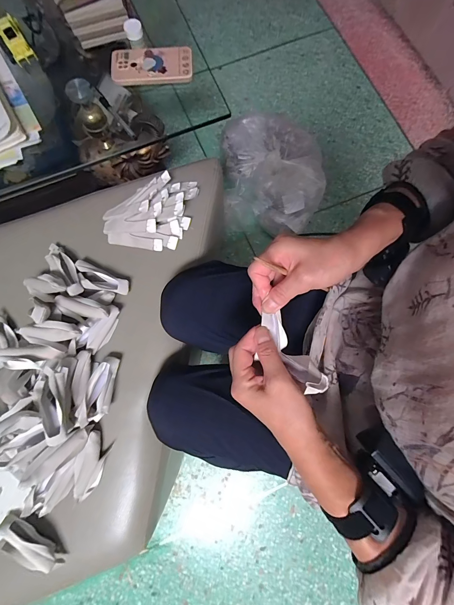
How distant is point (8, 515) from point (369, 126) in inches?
59.15

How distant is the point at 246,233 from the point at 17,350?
71.5 cm

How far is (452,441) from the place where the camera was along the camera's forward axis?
202 millimetres

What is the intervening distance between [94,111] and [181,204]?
0.327 metres

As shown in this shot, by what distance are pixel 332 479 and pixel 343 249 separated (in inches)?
8.24

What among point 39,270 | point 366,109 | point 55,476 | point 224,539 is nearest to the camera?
point 55,476

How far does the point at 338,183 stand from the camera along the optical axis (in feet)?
3.338

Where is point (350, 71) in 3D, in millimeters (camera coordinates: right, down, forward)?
(522, -973, 1183)

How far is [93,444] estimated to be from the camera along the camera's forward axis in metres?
0.451

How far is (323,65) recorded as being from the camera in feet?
3.891

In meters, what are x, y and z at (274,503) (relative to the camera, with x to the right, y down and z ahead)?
(0.131, 0.557, 0.777)

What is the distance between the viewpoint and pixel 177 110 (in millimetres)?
1055

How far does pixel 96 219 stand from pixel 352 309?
48.9cm

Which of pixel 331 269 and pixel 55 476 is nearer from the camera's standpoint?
pixel 331 269

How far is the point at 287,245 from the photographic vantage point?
275 mm

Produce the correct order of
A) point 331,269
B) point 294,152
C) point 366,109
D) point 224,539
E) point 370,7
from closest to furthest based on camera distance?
1. point 331,269
2. point 224,539
3. point 294,152
4. point 366,109
5. point 370,7

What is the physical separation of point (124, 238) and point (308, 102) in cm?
103.0

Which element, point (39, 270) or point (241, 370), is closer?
point (241, 370)

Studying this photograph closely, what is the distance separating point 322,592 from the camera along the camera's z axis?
2.377ft

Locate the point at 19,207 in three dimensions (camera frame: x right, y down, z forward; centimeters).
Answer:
(-67.2, -30.8, 90.9)

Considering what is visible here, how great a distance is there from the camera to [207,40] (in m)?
1.234

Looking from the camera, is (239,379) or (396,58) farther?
(396,58)

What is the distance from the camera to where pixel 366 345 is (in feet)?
1.169
